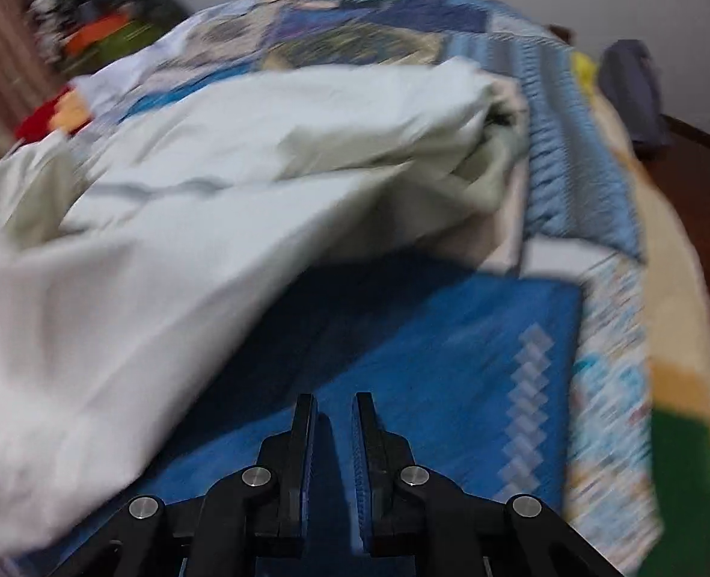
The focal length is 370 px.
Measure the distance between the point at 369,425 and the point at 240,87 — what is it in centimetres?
35.2

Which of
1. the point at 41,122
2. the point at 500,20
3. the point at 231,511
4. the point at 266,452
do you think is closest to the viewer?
the point at 231,511

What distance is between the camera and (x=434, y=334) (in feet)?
0.556

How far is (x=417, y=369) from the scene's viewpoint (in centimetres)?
15.7

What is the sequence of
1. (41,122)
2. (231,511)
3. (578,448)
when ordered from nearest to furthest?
(231,511), (578,448), (41,122)

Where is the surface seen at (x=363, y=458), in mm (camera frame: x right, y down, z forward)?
(2, 41, 83)

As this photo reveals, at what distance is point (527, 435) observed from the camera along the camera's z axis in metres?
0.131

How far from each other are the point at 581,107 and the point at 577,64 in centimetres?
15.4

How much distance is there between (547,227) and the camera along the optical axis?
0.658 ft

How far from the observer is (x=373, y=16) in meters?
0.471

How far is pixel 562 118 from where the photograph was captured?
0.952 ft

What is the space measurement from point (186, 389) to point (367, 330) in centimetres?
8.6

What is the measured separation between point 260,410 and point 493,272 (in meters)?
0.136

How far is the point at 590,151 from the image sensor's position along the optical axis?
0.785 feet

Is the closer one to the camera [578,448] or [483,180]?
[578,448]

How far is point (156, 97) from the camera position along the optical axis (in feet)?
1.693

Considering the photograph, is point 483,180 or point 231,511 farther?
point 483,180

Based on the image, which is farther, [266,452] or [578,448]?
[578,448]

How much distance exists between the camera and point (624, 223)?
7.66 inches

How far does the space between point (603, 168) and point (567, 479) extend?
22.6 cm

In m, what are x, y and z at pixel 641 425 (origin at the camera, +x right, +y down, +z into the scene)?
(0.138, 0.062, 0.128)

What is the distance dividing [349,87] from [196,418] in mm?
286

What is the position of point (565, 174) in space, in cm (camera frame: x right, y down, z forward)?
(14.8, -8.1, 22.1)
